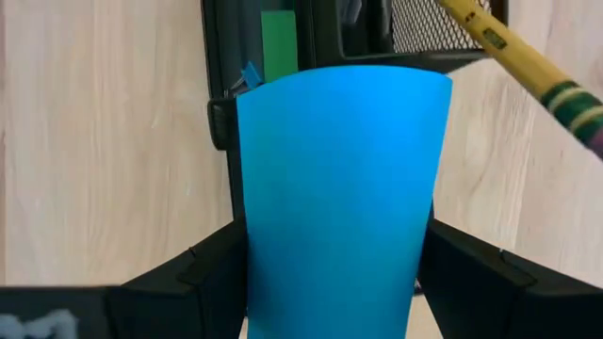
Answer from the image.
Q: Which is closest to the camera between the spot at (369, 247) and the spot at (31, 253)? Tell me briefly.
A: Closer: the spot at (369, 247)
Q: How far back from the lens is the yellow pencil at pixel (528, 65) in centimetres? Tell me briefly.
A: 7.3 centimetres or so.
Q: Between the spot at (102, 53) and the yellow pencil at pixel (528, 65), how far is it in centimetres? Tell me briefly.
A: Close to 20.7 centimetres.
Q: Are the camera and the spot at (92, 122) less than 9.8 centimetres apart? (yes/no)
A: no
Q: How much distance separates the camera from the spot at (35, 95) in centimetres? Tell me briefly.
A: 17.7 centimetres, roughly.
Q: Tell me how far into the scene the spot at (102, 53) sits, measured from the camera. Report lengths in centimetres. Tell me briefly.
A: Estimated at 17.8 centimetres.
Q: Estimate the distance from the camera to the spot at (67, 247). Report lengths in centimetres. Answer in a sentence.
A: The camera is 18.7 centimetres from the spot at (67, 247).
